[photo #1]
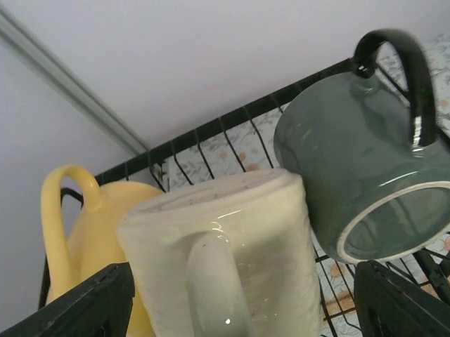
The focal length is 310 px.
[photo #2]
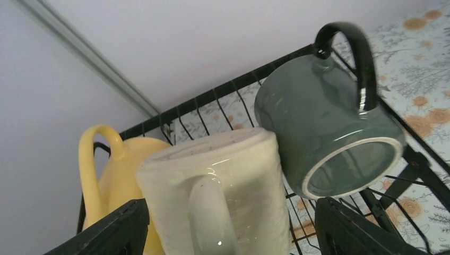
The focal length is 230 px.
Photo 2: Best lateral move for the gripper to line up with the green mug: right.
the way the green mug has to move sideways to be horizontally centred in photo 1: left.
